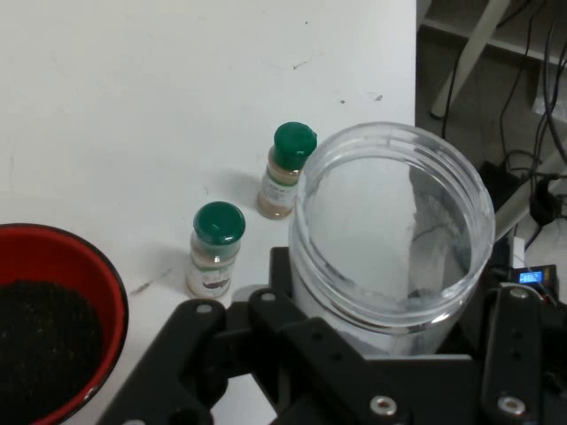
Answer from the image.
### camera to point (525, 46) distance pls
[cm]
approx. 127.3cm

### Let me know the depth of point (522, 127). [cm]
approx. 145.7cm

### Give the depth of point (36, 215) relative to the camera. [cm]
approx. 47.1cm

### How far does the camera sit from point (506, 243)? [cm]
approx. 118.6cm

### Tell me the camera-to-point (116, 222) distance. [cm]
approx. 48.1cm

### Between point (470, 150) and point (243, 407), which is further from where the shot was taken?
point (470, 150)

